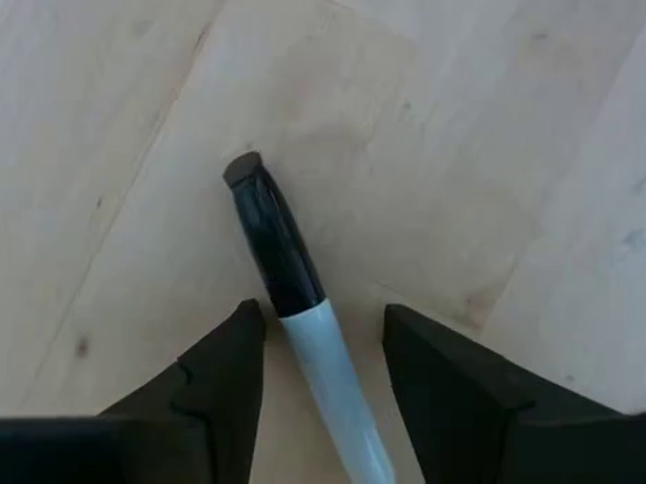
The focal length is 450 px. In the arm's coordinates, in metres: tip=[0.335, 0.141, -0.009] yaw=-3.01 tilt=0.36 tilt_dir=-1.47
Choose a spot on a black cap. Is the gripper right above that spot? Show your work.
Black cap: pixel (279, 258)
Spot straight below the gripper: (320, 319)
Error right in the picture ~ -0.010 m
Error up in the picture ~ 0.015 m
Picture right, in the arm's axes = (cos(yaw), sin(yaw)) = (cos(-3.01), sin(-3.01)) = (-0.991, -0.131)
Picture up, in the arm's axes = (-sin(yaw), cos(yaw)) = (0.131, -0.991)
Move = error right * picture right + error up * picture up = -0.010 * (-0.991, -0.131) + 0.015 * (0.131, -0.991) = (0.012, -0.014) m
New position = tip + move = (0.335, 0.141) + (0.012, -0.014) = (0.347, 0.127) m
Distance to move = sqrt(0.012**2 + (-0.014)**2) = 0.018 m
Lined up (within 0.02 m)? 0.018 < 0.02, so yes
